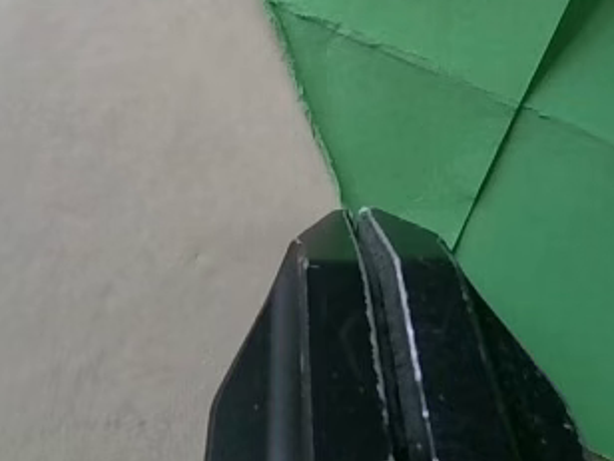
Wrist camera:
So how far away from us is pixel 182,240 in this picture? Answer in inches. Answer: 4 inches
Depth reading at pixel 166,400? Answer in inches. Answer: 4 inches
Would you say pixel 495,402 sits under 1 inch away from the camera? Answer: no
